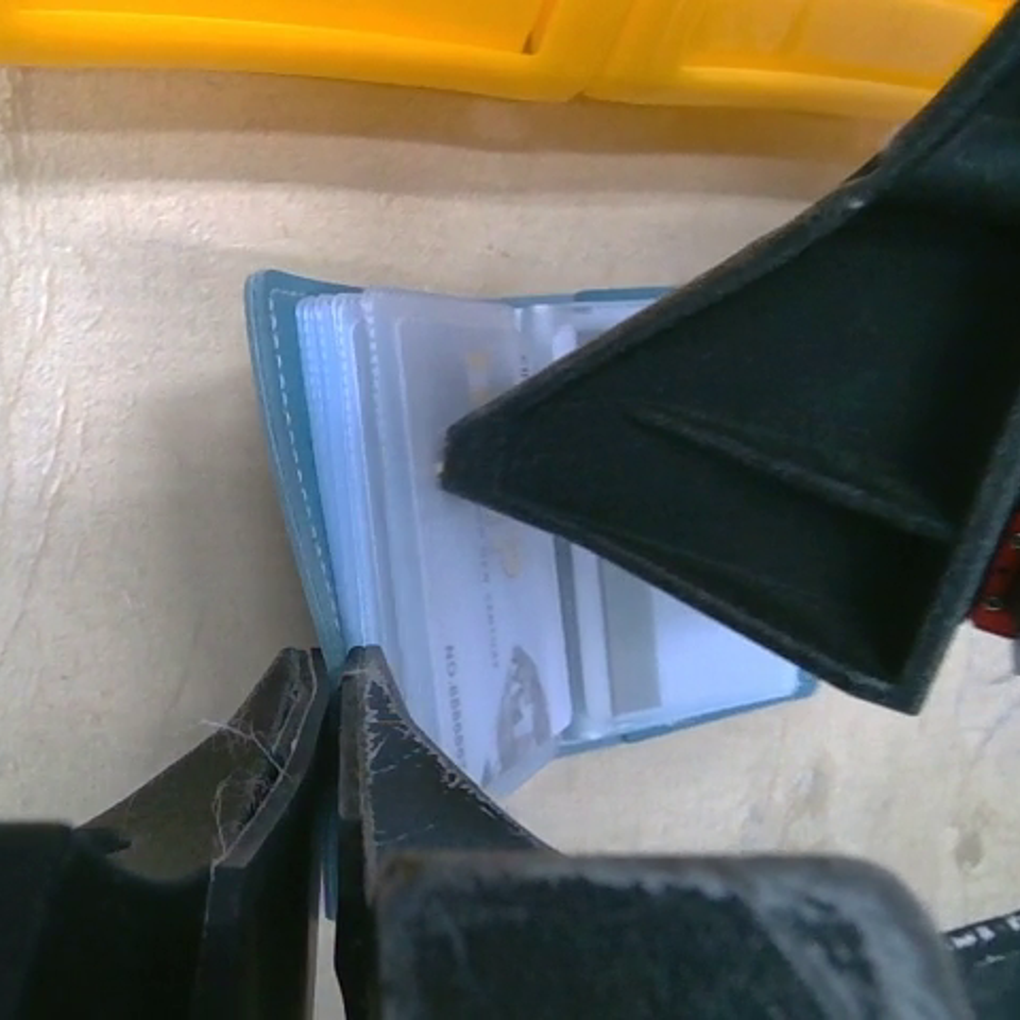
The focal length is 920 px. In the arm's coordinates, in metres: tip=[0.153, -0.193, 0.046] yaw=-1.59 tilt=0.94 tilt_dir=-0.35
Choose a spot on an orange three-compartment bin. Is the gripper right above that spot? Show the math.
Orange three-compartment bin: pixel (855, 58)
Going straight down, the gripper lands at: (266, 651)
Gap right in the picture ≈ 0.117 m
Gap up in the picture ≈ 0.127 m
Picture right, in the arm's axes = (cos(yaw), sin(yaw)) = (cos(-1.59), sin(-1.59)) = (-0.019, -1.000)
Picture up, in the arm's axes = (-sin(yaw), cos(yaw)) = (1.000, -0.019)
Move = gap right · picture right + gap up · picture up = 0.117 · (-0.019, -1.000) + 0.127 · (1.000, -0.019) = (0.125, -0.119) m
Target = tip + move = (0.153, -0.193) + (0.125, -0.119) = (0.278, -0.312) m
Length of the move = √(0.125² + (-0.119)²) = 0.173 m
Lined up (within 0.02 m)? 0.173 ≥ 0.02, so no
